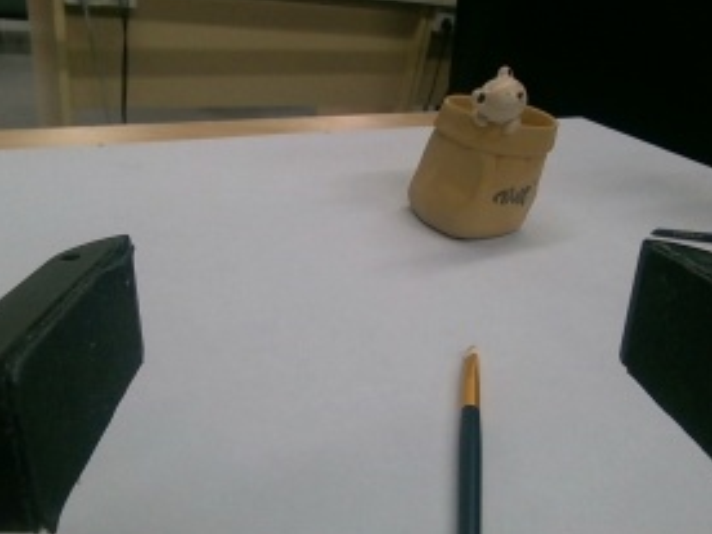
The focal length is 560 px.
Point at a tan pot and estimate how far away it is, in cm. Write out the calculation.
Location: (478, 171)
Edges: (425, 148), (537, 188)
Span in pixels = √((537 − 425)² + (188 − 148)²) = 119 px
Actual span ≈ 7.7 cm
Depth = focal length × actual span / span in pixels = 560 × 7.7 / 119 = 36.2 cm
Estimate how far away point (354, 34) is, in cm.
182.4
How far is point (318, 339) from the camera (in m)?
0.253
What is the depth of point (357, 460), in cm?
19.8
